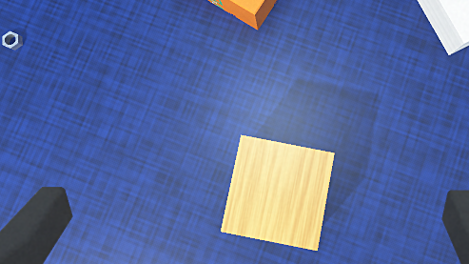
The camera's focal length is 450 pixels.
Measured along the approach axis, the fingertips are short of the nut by 18.2 centimeters.
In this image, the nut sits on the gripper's left.
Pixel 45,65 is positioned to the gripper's left.
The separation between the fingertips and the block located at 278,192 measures 11.4 centimeters.
